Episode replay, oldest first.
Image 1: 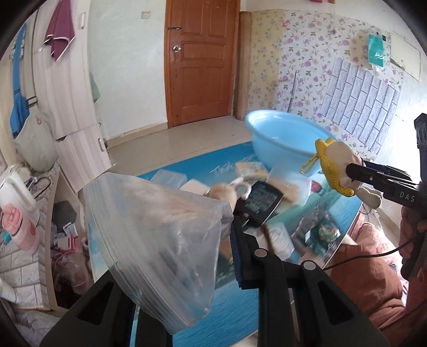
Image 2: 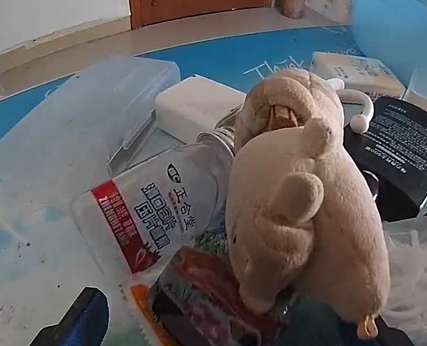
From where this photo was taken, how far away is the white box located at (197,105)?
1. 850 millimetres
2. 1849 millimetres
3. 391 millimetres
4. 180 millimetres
4
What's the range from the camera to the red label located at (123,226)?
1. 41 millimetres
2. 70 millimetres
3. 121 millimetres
3
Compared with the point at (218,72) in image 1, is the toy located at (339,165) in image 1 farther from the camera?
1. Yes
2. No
2
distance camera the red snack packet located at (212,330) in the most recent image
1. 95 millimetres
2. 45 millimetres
1
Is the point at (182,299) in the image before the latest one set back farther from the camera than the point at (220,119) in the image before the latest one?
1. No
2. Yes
1
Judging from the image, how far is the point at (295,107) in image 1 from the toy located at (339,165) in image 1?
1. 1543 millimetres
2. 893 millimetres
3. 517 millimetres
1
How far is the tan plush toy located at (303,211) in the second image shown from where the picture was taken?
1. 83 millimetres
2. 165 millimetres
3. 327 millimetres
1
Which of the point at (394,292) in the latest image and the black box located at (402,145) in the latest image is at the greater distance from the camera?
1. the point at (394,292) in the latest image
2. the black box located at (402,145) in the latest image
2
